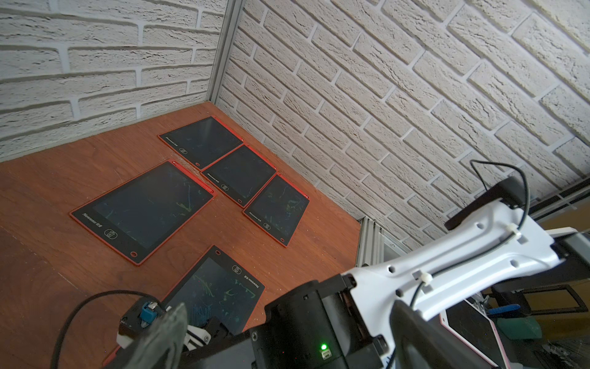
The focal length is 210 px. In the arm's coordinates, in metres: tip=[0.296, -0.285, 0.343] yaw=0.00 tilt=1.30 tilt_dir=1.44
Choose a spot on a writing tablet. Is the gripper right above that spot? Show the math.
Writing tablet: pixel (136, 216)
Where the gripper would land: below the picture
Error right in the picture ≈ -0.176 m
Error up in the picture ≈ 0.221 m
Picture right, in the arm's axes = (cos(yaw), sin(yaw)) = (cos(0.00), sin(0.00)) = (1.000, 0.000)
Picture up, in the arm's axes = (-sin(yaw), cos(yaw)) = (0.000, 1.000)
Move = error right × picture right + error up × picture up = -0.176 × (1.000, 0.000) + 0.221 × (0.000, 1.000) = (-0.176, 0.221) m
Goal = tip + move = (0.296, -0.285) + (-0.176, 0.221) = (0.120, -0.064) m
Distance to move = √((-0.176)² + 0.221²) = 0.283 m
Lined up (within 0.02 m)? 0.283 ≥ 0.02, so no
